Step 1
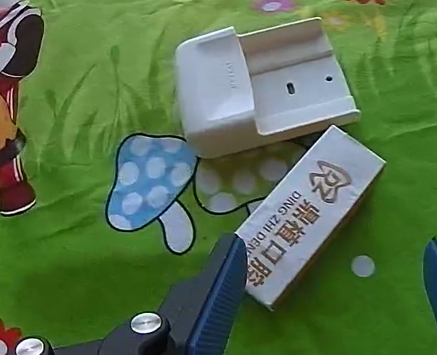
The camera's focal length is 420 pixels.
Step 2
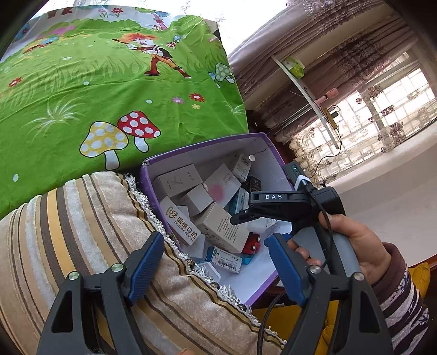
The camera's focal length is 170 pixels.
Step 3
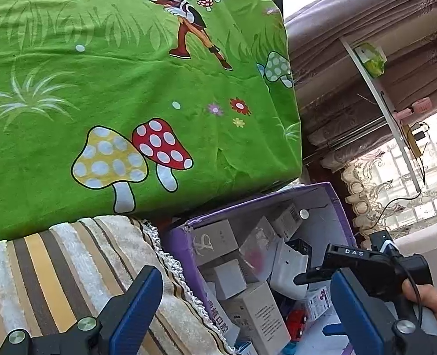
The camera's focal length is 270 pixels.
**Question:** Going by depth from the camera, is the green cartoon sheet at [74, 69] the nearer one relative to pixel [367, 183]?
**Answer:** Yes.

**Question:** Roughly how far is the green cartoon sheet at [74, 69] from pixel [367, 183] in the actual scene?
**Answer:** 1797 mm.

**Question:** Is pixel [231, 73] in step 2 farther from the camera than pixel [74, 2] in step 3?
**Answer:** Yes.

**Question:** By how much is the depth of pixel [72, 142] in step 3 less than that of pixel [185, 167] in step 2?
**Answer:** 121 mm.

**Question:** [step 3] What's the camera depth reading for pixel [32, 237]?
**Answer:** 131 mm.

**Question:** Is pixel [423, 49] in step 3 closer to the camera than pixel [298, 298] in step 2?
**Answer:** No.

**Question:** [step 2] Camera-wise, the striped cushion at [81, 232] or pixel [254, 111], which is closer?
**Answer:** The striped cushion at [81, 232].

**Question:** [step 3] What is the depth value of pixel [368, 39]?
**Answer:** 955 mm.

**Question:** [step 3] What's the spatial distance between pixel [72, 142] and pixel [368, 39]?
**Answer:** 1231 mm.

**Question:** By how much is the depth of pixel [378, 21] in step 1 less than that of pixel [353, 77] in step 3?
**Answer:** 1195 mm.

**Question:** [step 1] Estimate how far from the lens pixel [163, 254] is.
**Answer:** 186 mm.

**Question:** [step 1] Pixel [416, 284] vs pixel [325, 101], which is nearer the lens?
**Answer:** Pixel [416, 284].

